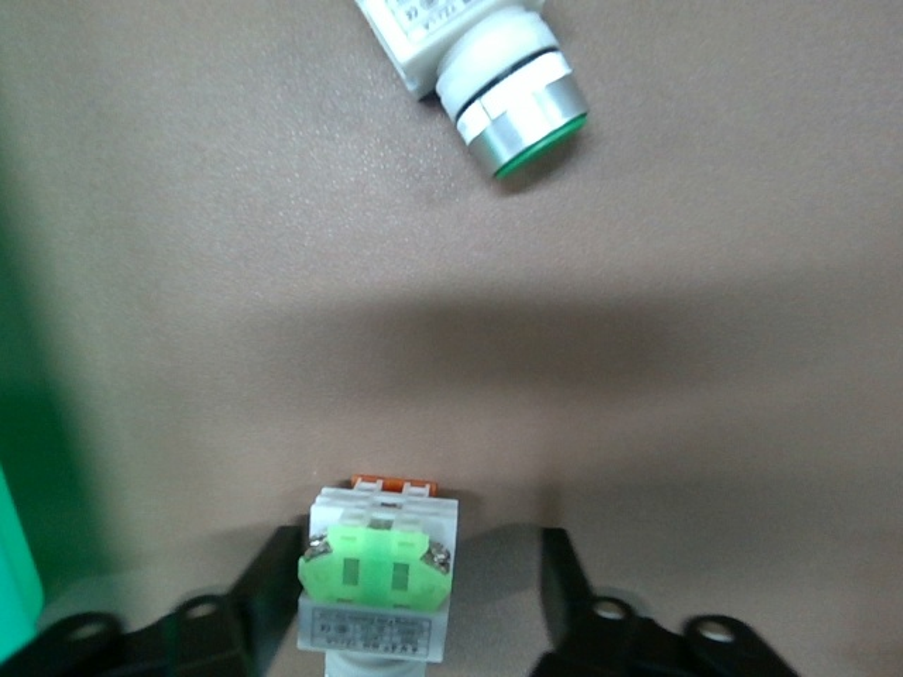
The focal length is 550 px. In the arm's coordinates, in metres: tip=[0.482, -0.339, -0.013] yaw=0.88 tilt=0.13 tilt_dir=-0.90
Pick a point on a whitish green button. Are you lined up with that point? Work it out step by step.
Whitish green button: pixel (374, 584)
Going straight down, the gripper lands at: (421, 551)
Error right in the image: about -0.007 m
Error up in the image: about 0.012 m, after correcting for the viewing angle (in raw pixels, the point is below the landing spot)
Image right, in the arm's axes = (cos(yaw), sin(yaw)) = (cos(0.88), sin(0.88)) = (0.637, 0.771)
Image up, in the arm's axes = (-sin(yaw), cos(yaw)) = (-0.771, 0.637)
Move = error right * image right + error up * image up = -0.007 * (0.637, 0.771) + 0.012 * (-0.771, 0.637) = (-0.014, 0.002) m
New position = tip + move = (0.482, -0.339) + (-0.014, 0.002) = (0.468, -0.337) m
Length of the move = sqrt((-0.014)^2 + 0.002^2) = 0.014 m
Lined up (within 0.02 m)? 0.014 < 0.02, so yes
